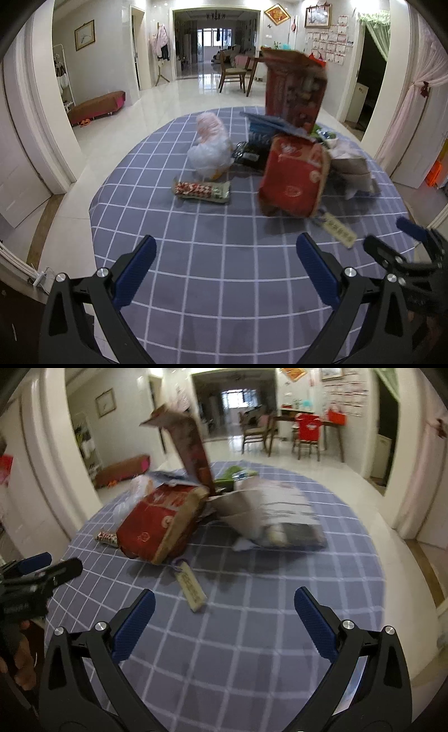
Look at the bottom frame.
Find the true width of the small beige tag at x=191, y=586. Give it in centimeters. Round it. Write numbers in words. Answer: two centimetres
